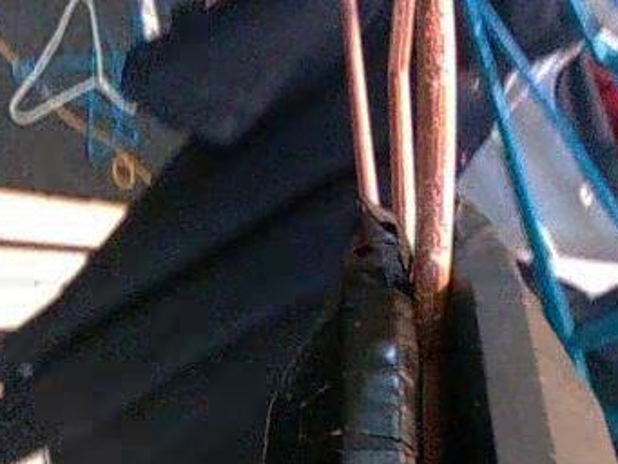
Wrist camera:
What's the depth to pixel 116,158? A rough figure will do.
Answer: That's 47 in.
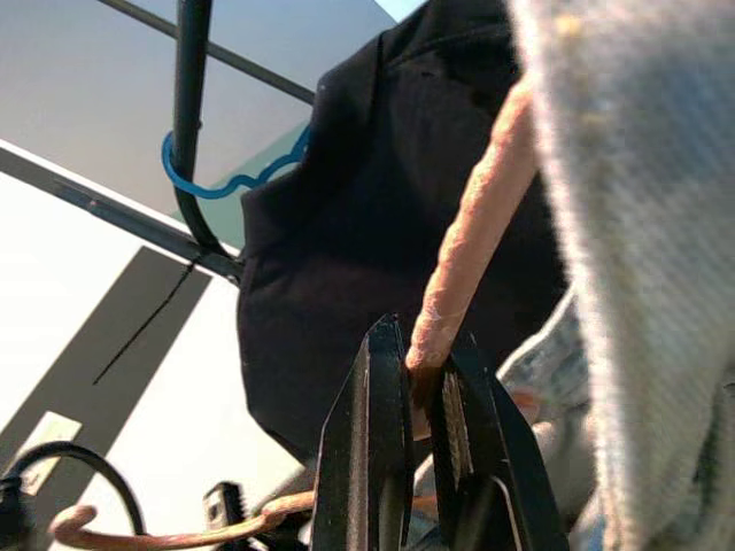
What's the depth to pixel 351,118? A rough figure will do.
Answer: That's 12 in.
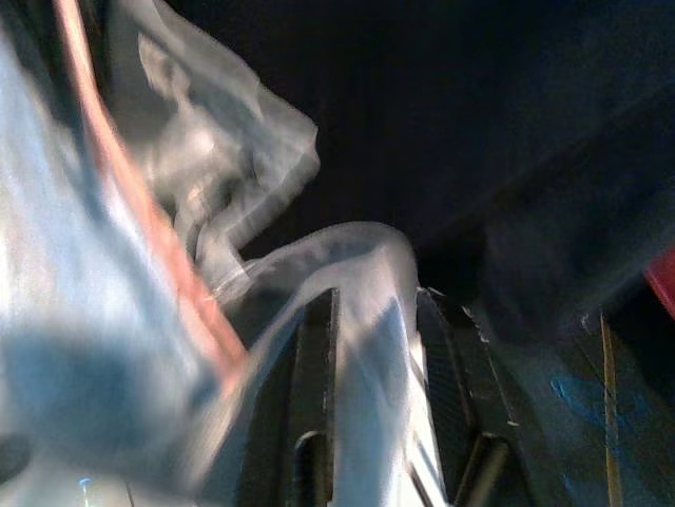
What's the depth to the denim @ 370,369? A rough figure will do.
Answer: That's 5 in.
